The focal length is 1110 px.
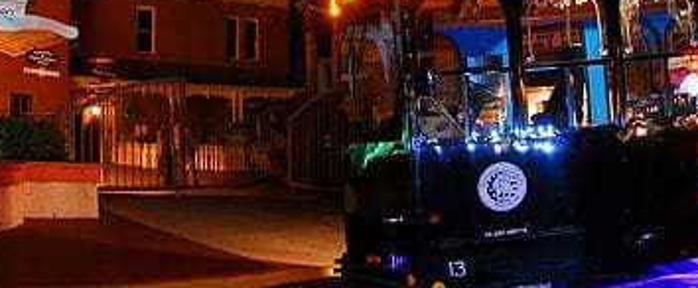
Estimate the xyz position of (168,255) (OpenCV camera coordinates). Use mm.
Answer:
(-1990, 1222, 12418)

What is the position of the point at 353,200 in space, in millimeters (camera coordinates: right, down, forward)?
(41, 446, 8946)

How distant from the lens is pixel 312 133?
1884 centimetres

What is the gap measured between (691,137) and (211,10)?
25655 mm

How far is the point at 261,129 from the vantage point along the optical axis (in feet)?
72.8

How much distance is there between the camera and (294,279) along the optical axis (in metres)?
11.9

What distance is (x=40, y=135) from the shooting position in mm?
14233

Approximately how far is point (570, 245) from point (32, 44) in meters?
17.9

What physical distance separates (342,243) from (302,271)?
1.64 metres

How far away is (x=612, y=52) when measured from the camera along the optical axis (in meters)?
8.44

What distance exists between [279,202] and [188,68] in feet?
52.8

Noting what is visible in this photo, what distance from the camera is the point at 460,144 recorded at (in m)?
8.13

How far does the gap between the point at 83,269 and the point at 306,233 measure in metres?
3.56

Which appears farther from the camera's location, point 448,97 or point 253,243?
point 253,243

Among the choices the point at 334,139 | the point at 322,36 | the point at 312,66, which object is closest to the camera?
the point at 334,139

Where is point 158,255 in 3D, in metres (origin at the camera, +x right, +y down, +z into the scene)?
(-2.09, 1.22, 12.37)

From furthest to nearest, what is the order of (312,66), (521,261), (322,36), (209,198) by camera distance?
(312,66) > (209,198) > (322,36) > (521,261)

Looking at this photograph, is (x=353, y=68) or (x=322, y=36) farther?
(x=322, y=36)

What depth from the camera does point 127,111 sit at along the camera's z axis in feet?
74.1

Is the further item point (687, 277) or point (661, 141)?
point (687, 277)

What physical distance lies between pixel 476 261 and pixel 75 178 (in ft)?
24.5

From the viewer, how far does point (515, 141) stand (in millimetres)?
8188

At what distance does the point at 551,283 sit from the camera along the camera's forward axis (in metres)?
8.39
